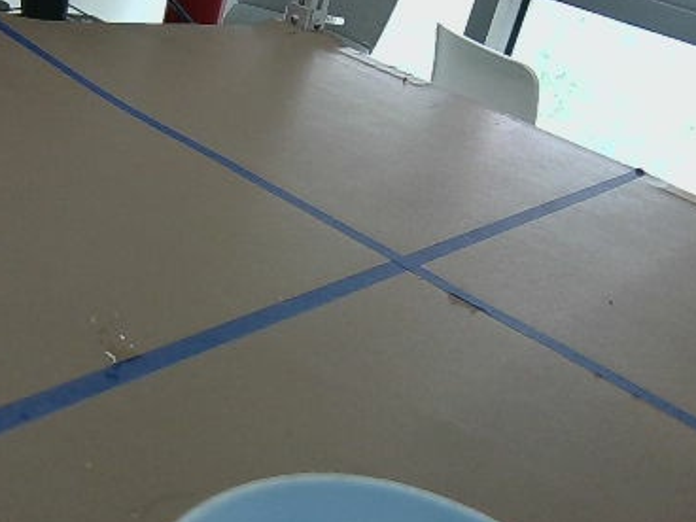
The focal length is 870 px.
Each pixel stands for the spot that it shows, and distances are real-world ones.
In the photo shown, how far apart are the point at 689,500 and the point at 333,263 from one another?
0.185 meters

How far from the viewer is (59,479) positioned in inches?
9.80

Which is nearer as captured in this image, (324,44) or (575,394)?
(575,394)

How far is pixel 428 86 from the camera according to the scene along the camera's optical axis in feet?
2.810

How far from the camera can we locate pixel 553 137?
79.6cm

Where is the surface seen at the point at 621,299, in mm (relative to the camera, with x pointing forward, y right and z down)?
(493, 151, 21)

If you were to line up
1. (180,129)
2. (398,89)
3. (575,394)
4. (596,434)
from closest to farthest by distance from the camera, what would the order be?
1. (596,434)
2. (575,394)
3. (180,129)
4. (398,89)

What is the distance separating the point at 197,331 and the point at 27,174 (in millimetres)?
148

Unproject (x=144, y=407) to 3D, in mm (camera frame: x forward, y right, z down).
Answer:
(288, -67, 48)

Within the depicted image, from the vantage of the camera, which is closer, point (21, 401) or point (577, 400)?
point (21, 401)

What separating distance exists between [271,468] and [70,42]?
0.477m

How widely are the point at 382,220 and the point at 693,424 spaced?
196mm

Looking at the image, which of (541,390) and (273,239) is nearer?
(541,390)

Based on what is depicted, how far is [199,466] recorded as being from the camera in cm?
27.1

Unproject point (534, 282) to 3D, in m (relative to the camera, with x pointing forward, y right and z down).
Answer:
(0.481, 0.101, 0.011)

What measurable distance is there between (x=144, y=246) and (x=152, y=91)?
0.242 m

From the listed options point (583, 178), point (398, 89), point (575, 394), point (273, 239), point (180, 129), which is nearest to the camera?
point (575, 394)

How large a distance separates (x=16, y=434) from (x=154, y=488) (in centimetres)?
4.5

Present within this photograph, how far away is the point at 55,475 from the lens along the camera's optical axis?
0.250 m

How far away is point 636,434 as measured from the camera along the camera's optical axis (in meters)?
0.365

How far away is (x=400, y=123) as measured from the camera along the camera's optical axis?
700mm

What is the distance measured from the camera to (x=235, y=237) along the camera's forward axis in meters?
0.425

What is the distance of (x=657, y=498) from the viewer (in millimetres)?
327
